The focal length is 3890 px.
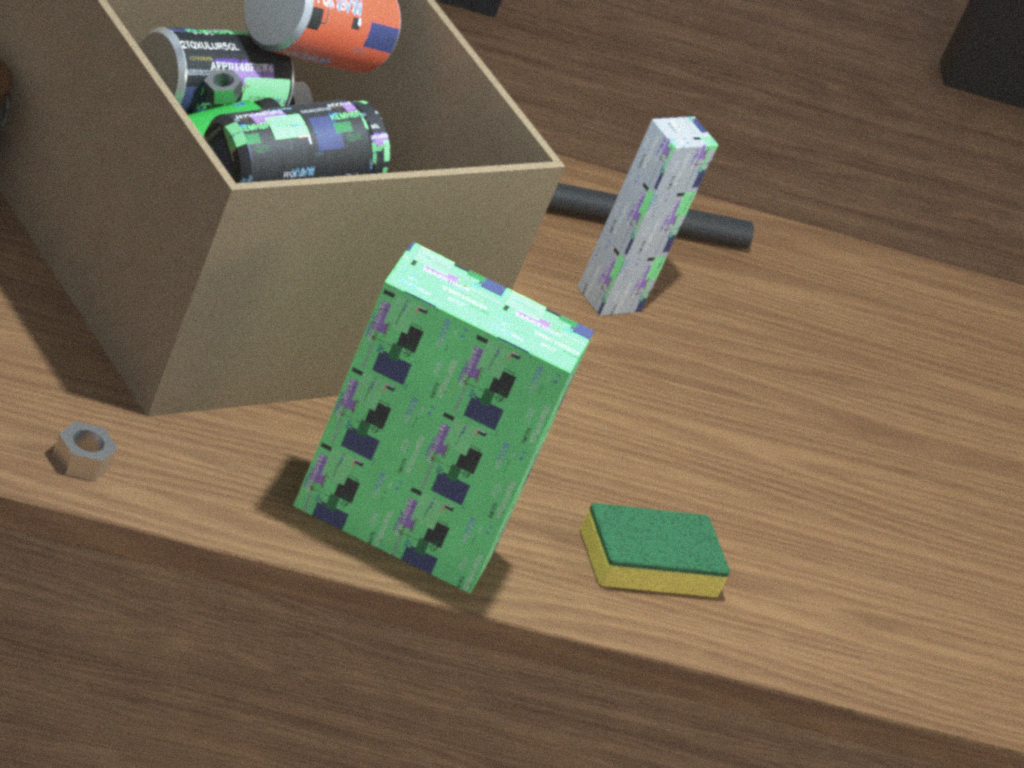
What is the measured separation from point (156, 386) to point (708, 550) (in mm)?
443

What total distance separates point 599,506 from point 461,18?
244.6 centimetres

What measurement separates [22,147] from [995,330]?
0.904 m

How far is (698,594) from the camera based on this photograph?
298.9 centimetres

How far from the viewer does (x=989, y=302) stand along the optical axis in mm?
3461

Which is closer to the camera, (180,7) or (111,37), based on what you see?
(111,37)

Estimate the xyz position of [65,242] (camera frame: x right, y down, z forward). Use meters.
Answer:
(-0.346, -0.110, 3.011)

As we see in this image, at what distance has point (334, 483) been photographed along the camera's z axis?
2.886 meters

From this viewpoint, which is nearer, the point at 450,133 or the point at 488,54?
the point at 450,133

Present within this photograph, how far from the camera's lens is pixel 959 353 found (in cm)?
338.0

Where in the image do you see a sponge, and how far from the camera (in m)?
[654, 550], 2.970 m

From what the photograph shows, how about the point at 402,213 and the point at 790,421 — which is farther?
the point at 790,421

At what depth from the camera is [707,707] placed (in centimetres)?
439.3

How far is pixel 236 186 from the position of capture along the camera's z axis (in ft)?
9.222

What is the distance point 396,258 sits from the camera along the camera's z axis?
2.953 m

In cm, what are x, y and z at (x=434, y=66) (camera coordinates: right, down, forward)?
(-6.2, -25.3, 309.8)

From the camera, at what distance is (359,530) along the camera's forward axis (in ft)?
9.518

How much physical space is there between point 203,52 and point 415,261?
316 millimetres
